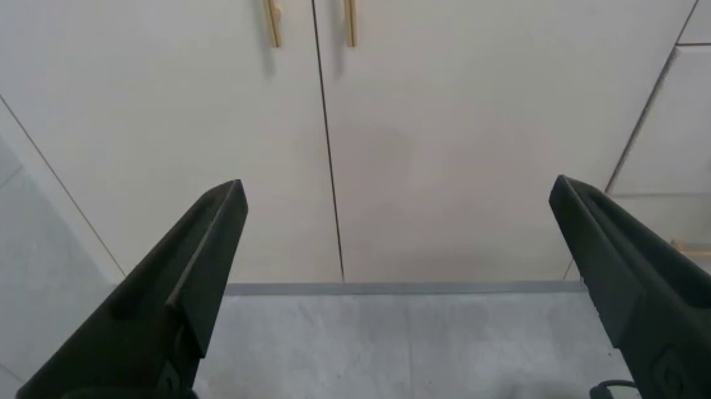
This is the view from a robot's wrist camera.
Query: camera to point [15, 346] distance pls
Result: From where the picture was taken, point [15, 346] is about 56.9 cm away.
Query: what depth is point [373, 121] at
Result: Relative to the camera, point [373, 121] sits at a depth of 51.9 cm.
Query: How far are point [267, 38] and point [505, 356] from each other?
Result: As the crow flies, point [267, 38] to point [505, 356] is 64.4 cm.
Query: In this picture, how far from the camera is point [505, 356]?
Result: Point [505, 356] sits 72.7 cm from the camera.
Query: 100 cm — is point [380, 167] closer than that to the camera?
Result: Yes
Query: Tell me how far into the scene point [267, 38] sits, measured from the camera.
Result: Point [267, 38] sits 45.0 cm from the camera.
